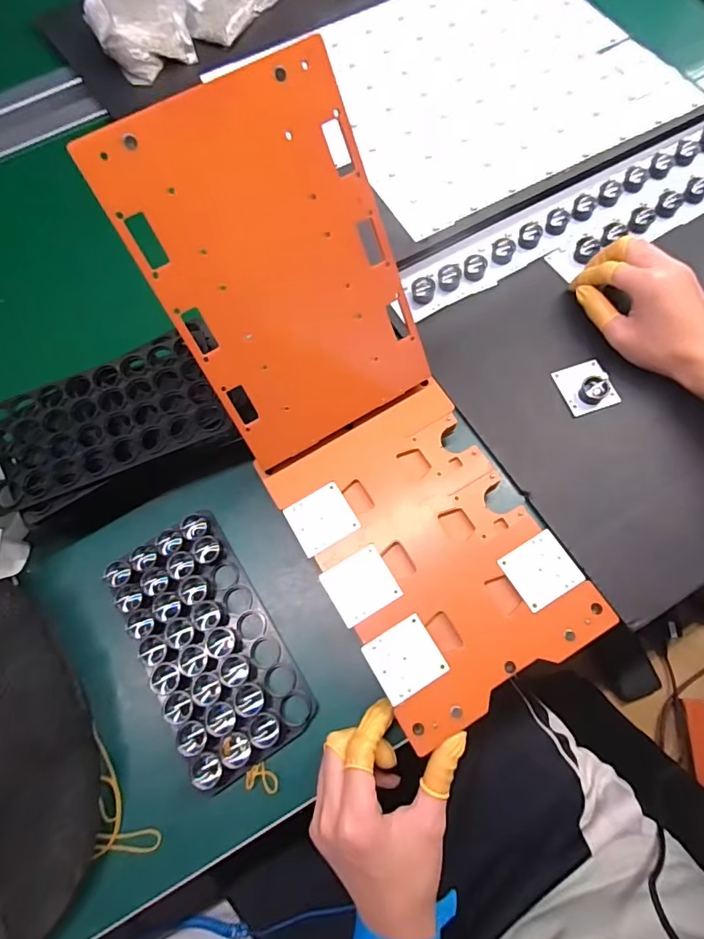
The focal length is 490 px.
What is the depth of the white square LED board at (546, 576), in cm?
35.9
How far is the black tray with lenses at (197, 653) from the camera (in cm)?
38.2
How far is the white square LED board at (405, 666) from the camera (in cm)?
34.4
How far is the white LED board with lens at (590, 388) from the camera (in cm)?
42.9
